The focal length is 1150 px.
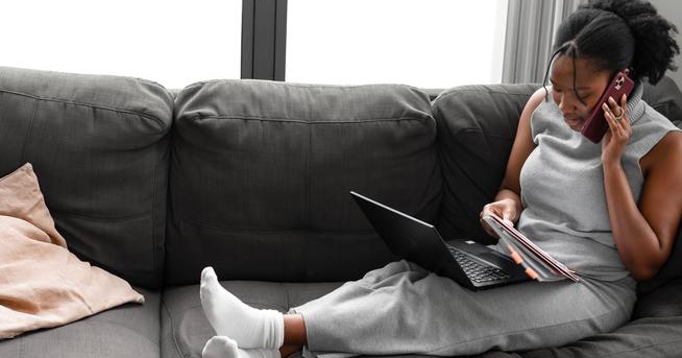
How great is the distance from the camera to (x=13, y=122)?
2589 millimetres

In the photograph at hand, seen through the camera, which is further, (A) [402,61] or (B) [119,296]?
(A) [402,61]

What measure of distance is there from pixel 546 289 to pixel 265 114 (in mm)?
776

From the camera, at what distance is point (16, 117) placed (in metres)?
2.60

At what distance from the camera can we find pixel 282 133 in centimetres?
270

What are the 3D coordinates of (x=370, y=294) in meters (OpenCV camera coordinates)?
(0.06, 0.25, 2.44)

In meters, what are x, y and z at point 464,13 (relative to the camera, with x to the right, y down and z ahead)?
(0.37, -0.50, 3.47)

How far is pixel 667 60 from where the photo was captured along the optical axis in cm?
252

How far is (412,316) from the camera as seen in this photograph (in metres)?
2.38

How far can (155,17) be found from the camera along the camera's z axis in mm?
3425

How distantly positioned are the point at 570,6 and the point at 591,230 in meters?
0.96

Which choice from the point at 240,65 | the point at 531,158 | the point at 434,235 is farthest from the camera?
the point at 240,65

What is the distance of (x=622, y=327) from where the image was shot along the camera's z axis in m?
2.49

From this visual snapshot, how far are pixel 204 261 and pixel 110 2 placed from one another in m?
1.05

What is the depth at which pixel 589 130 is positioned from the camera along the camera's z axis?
250cm

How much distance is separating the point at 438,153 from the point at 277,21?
32.7 inches

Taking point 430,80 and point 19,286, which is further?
point 430,80

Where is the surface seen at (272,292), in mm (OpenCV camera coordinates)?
(-158, 263, 2645)

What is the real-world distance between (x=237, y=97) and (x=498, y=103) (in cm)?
64

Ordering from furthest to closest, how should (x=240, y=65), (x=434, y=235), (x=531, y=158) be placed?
(x=240, y=65) → (x=531, y=158) → (x=434, y=235)

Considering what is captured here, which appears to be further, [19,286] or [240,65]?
[240,65]

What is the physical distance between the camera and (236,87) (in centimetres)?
278

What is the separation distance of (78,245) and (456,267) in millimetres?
888
